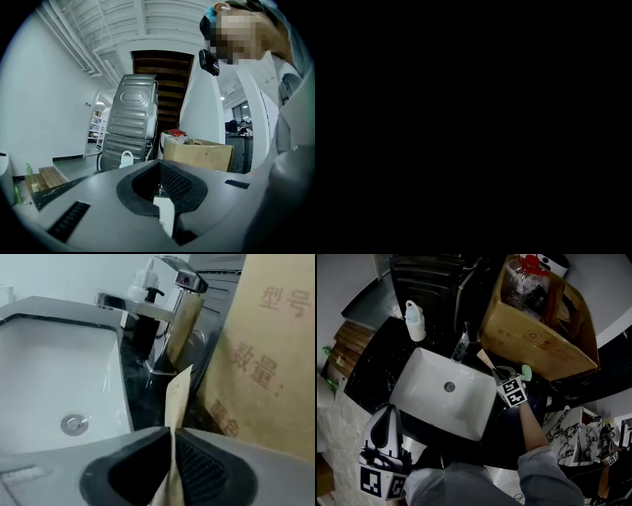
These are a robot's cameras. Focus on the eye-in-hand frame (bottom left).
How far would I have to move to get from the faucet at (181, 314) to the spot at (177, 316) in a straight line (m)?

0.006 meters

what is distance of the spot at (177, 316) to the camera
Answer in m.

0.196 meters

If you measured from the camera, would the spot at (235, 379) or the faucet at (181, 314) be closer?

The spot at (235, 379)

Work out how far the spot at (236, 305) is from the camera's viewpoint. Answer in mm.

151 millimeters

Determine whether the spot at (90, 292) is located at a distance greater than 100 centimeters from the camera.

Yes

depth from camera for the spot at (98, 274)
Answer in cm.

170.9 centimeters

